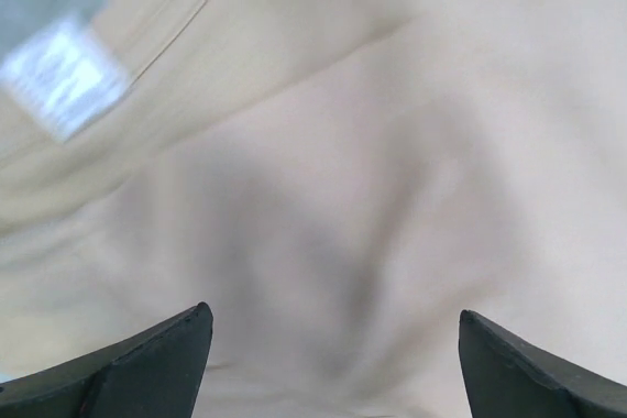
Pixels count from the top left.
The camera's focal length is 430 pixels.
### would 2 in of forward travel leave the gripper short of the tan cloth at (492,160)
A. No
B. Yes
B. Yes

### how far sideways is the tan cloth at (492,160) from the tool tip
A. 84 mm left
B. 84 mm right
B. 84 mm right

